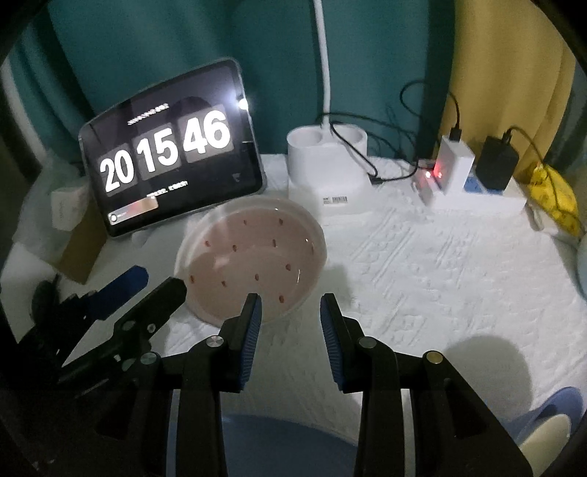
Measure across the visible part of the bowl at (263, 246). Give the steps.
Real size ≈ 11.2 cm
Edges: (229, 201), (273, 319)
Apparent size = sqrt((273 - 229)^2 + (319 - 201)^2) = 126 px
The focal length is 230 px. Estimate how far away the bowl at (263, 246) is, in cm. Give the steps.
Depth = focal length * real size / apparent size = 230 * 11.2 / 126 = 20.4 cm
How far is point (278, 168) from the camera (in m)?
0.308
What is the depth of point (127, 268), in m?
0.239
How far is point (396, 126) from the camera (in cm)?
25.4
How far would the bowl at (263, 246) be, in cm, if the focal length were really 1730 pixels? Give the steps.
Depth = focal length * real size / apparent size = 1730 * 11.2 / 126 = 153.8 cm
